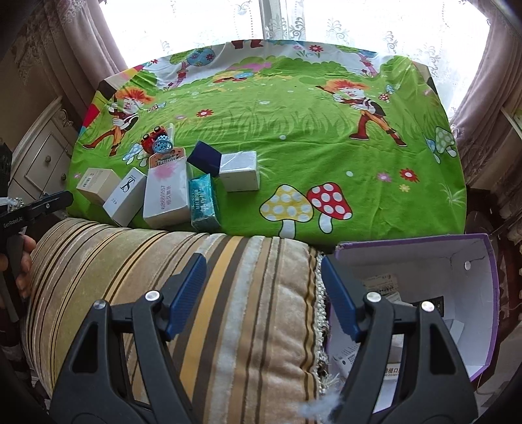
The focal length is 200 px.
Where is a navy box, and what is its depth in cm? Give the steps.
Location: (206, 158)
Opposite edges: (200, 170), (214, 148)
Size in the image = √((214 - 200)² + (170 - 148)²) = 26 px
Physical size ≈ 3.6 cm
Distance from the camera = focal length × physical size / size in the image = 200 × 3.6 / 26 = 27.7 cm
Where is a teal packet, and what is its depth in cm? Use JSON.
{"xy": [202, 202], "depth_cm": 22.9}
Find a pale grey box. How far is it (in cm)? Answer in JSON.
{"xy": [240, 171], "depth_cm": 23.4}
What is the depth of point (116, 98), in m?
0.40
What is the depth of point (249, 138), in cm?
32.0
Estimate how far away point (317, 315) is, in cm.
15.4
